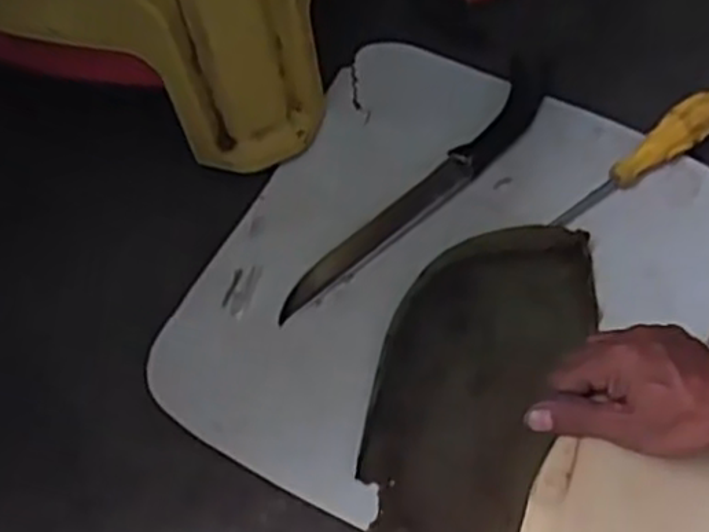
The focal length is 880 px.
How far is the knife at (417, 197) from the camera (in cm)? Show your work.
Opposite edges: (282, 324), (543, 64)
Real span parallel to the image plane ≈ 29.0 cm
Span in the image = √((543 - 282)² + (324 - 64)²) = 368 px
Distance from the camera = focal length × real span / span in the image = 880 × 29.0 / 368 = 69.3 cm
